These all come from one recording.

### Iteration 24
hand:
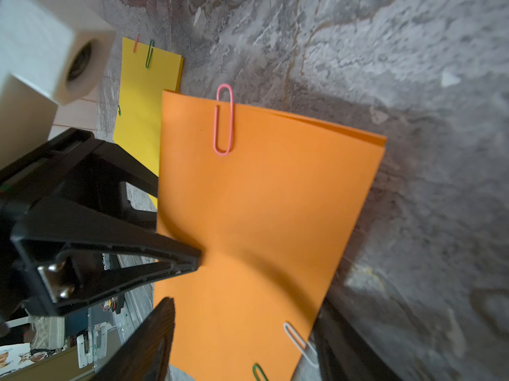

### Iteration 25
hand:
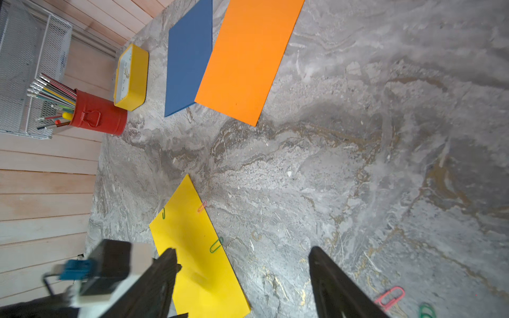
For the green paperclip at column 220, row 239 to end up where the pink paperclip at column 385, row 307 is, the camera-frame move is 15.6 cm to the right, 0.2 cm down and 11.6 cm back.
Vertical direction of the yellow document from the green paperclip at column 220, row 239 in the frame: down
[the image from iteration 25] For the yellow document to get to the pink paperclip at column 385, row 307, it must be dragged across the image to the right.
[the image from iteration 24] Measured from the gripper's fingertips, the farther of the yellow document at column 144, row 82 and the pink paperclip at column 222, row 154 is the yellow document.
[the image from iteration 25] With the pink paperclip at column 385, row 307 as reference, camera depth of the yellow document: farther.
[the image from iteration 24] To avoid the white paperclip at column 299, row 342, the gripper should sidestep left.
